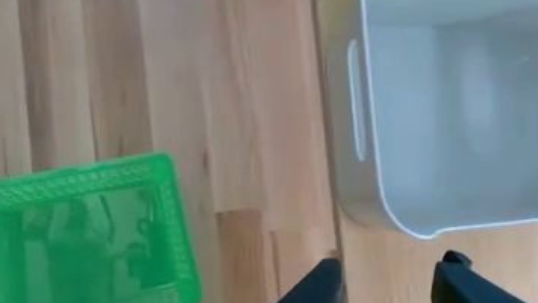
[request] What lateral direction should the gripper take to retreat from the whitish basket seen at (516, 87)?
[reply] Left
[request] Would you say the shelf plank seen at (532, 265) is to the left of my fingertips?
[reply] No
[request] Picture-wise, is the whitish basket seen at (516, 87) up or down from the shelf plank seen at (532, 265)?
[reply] Up
